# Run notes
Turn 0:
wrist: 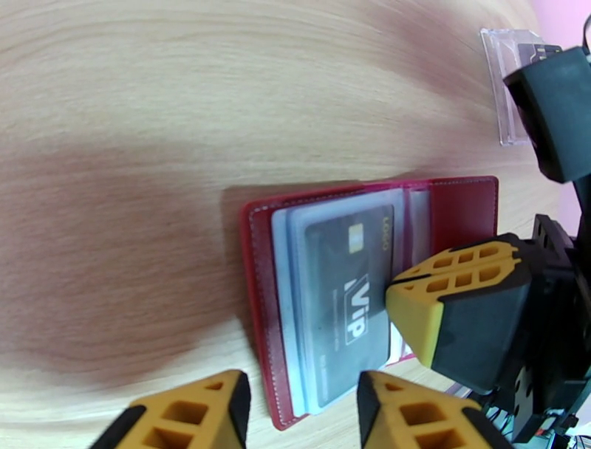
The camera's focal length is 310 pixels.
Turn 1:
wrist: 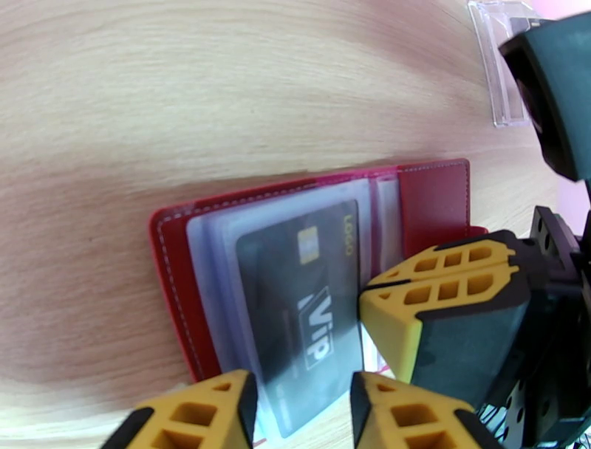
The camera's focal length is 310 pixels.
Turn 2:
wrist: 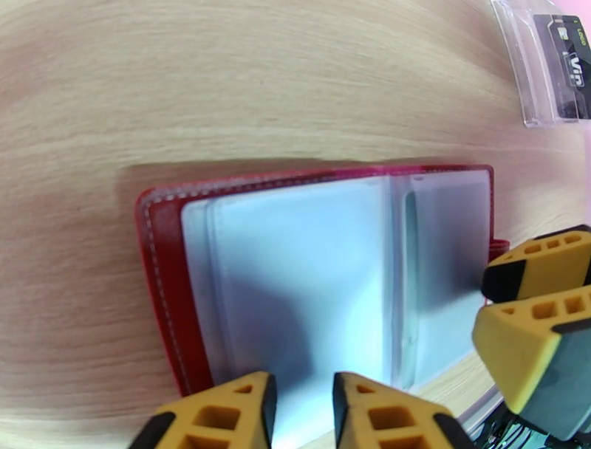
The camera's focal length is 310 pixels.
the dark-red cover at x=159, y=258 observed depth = 7 cm
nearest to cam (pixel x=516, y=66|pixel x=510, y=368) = Pixel x=510, y=368
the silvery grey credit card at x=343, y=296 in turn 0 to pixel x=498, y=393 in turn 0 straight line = 36 cm
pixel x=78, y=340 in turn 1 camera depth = 7 cm
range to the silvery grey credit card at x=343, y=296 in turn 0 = 12 cm
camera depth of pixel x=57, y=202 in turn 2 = 6 cm
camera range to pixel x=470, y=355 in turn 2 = 16 cm
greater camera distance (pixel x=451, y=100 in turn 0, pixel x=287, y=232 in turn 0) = Pixel x=451, y=100 in turn 0
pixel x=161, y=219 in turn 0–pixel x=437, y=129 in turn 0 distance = 15 cm
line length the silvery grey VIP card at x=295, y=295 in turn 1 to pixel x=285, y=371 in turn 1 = 3 cm
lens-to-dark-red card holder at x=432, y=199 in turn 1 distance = 14 cm
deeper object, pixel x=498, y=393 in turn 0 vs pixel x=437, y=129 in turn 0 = Pixel x=498, y=393 in turn 0
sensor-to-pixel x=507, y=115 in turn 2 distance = 15 cm
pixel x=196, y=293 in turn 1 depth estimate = 9 cm
